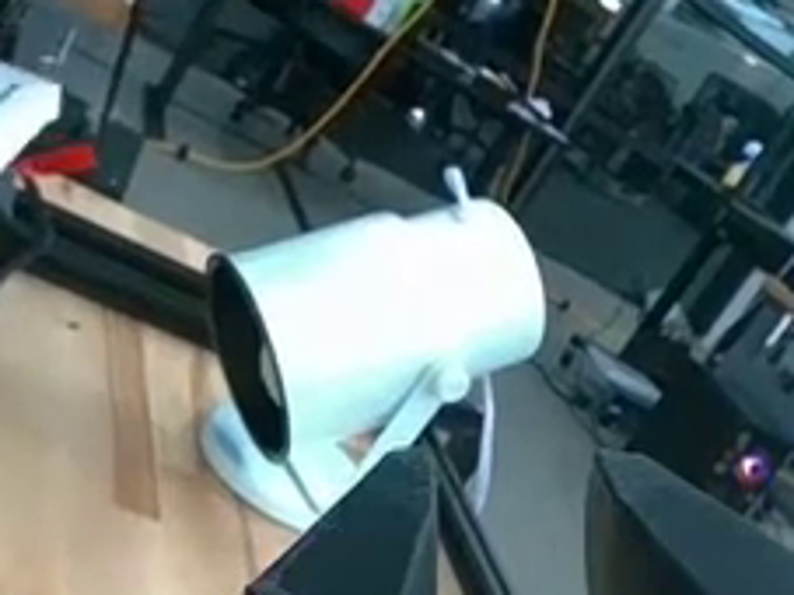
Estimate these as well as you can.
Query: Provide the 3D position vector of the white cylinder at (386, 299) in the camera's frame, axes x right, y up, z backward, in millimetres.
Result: (-20, 9, -549)
